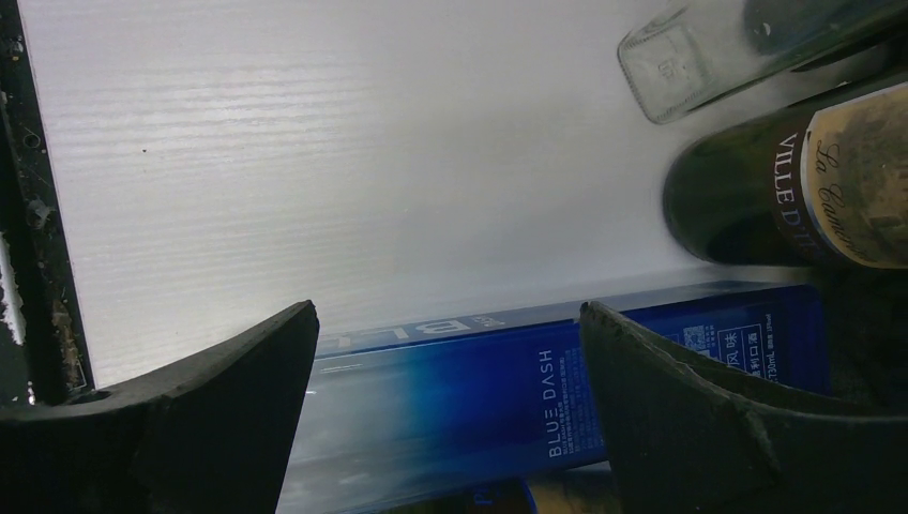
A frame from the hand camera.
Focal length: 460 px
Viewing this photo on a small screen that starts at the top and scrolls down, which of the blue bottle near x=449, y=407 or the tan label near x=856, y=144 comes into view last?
the blue bottle
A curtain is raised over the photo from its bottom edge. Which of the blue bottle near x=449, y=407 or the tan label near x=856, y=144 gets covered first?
the blue bottle
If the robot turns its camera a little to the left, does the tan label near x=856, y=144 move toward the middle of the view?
no
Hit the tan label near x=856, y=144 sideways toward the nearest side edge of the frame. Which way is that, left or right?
right
